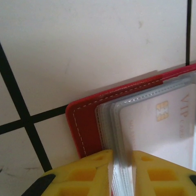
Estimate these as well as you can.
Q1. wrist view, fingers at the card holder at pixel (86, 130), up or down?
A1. up

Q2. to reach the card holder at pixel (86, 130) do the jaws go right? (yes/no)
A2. no

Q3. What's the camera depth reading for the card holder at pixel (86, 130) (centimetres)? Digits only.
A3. 8.3

